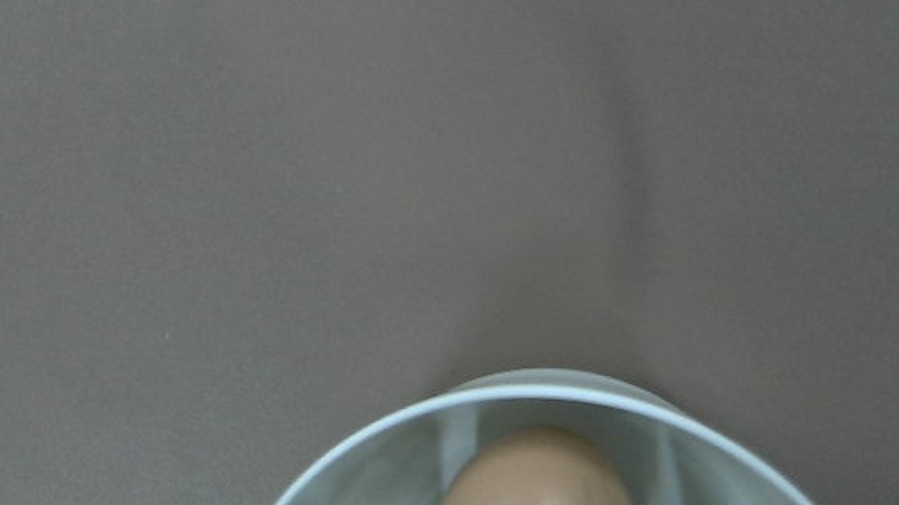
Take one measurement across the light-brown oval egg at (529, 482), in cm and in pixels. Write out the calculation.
Physical span ~ 3.3 cm
Opposite edges: (454, 482), (621, 482)
Span in the image = 621 - 454 = 167 px
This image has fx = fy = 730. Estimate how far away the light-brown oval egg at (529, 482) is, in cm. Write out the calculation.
Distance = focal length * physical span / span in the image = 730 * 3.3 / 167 = 14.4 cm
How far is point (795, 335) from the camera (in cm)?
16.0
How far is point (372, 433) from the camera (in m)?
0.148
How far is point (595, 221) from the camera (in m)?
0.165
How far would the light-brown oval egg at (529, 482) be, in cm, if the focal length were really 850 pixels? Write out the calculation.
Distance = focal length * physical span / span in the image = 850 * 3.3 / 167 = 16.8 cm
